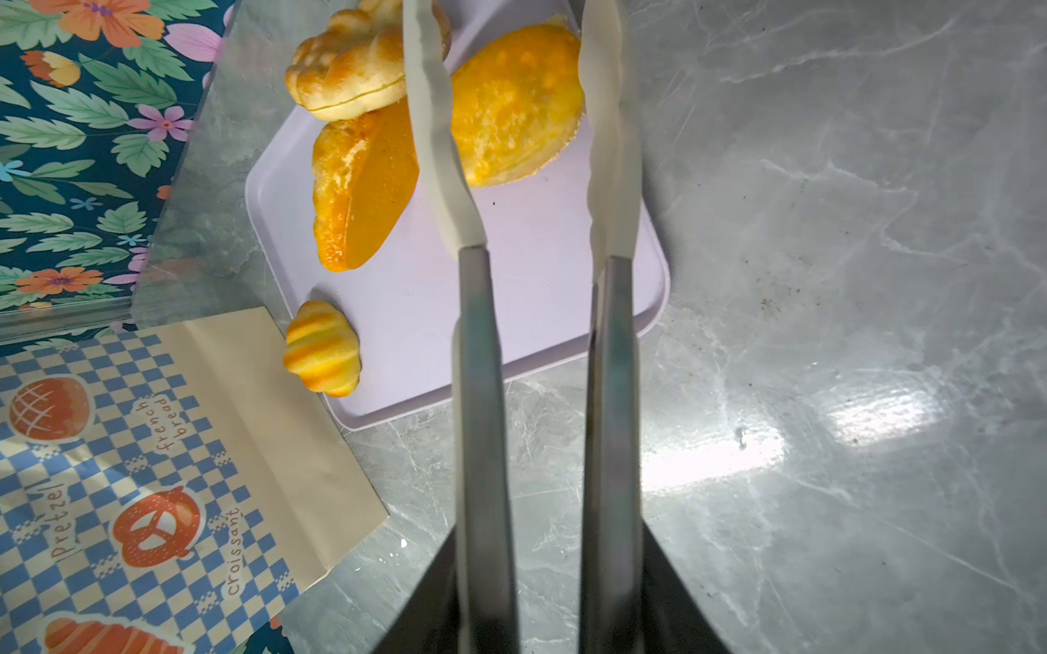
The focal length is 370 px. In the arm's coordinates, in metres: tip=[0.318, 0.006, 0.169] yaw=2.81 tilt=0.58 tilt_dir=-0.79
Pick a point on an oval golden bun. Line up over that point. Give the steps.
Oval golden bun: pixel (343, 78)
Where the gripper would land: (672, 352)
Offset right in the picture ≈ -0.162 m
Offset up in the picture ≈ 0.144 m
Picture right, in the arm's axes = (cos(yaw), sin(yaw)) = (cos(2.81), sin(2.81)) = (-0.946, 0.326)
Picture up, in the arm's axes = (-sin(yaw), cos(yaw)) = (-0.326, -0.946)
Move = offset right × picture right + offset up × picture up = -0.162 × (-0.946, 0.326) + 0.144 × (-0.326, -0.946) = (0.106, -0.189) m
New position = tip + move = (0.318, 0.006) + (0.106, -0.189) = (0.424, -0.183) m
Distance to move = √(0.106² + (-0.189)²) = 0.217 m
Lined up before the move (within 0.02 m)? 0.217 ≥ 0.02, so no
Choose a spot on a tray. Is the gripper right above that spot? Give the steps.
Tray: pixel (398, 296)
Where the gripper would land: (672, 352)
Offset right in the picture ≈ -0.233 m
Offset up in the picture ≈ 0.015 m
Picture right, in the arm's axes = (cos(yaw), sin(yaw)) = (cos(2.81), sin(2.81)) = (-0.946, 0.326)
Picture up, in the arm's axes = (-sin(yaw), cos(yaw)) = (-0.326, -0.946)
Move = offset right × picture right + offset up × picture up = -0.233 × (-0.946, 0.326) + 0.015 × (-0.326, -0.946) = (0.216, -0.090) m
New position = tip + move = (0.318, 0.006) + (0.216, -0.090) = (0.534, -0.084) m
Distance to move = √(0.216² + (-0.090)²) = 0.234 m
Lined up (within 0.02 m)? 0.234 ≥ 0.02, so no
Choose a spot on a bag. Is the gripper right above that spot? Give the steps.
Bag: pixel (187, 494)
Where the gripper would land: (672, 352)
Offset right in the picture ≈ -0.350 m
Offset up in the picture ≈ -0.131 m
Picture right, in the arm's axes = (cos(yaw), sin(yaw)) = (cos(2.81), sin(2.81)) = (-0.946, 0.326)
Picture up, in the arm's axes = (-sin(yaw), cos(yaw)) = (-0.326, -0.946)
Move = offset right × picture right + offset up × picture up = -0.350 × (-0.946, 0.326) + (-0.131) × (-0.326, -0.946) = (0.374, 0.010) m
New position = tip + move = (0.318, 0.006) + (0.374, 0.010) = (0.692, 0.016) m
Distance to move = √(0.374² + 0.010²) = 0.374 m
Lined up (within 0.02 m)? 0.374 ≥ 0.02, so no
